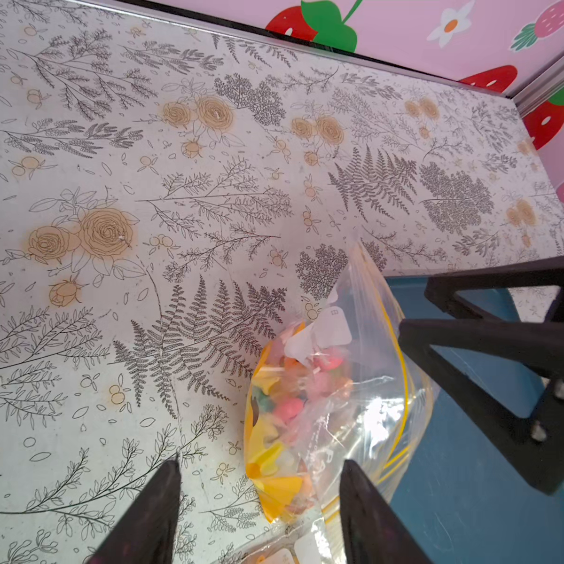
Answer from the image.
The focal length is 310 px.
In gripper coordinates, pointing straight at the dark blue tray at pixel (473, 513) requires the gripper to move down.
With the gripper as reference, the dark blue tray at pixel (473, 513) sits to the right.
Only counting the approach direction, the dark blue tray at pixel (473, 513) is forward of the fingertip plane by 11.3 cm.
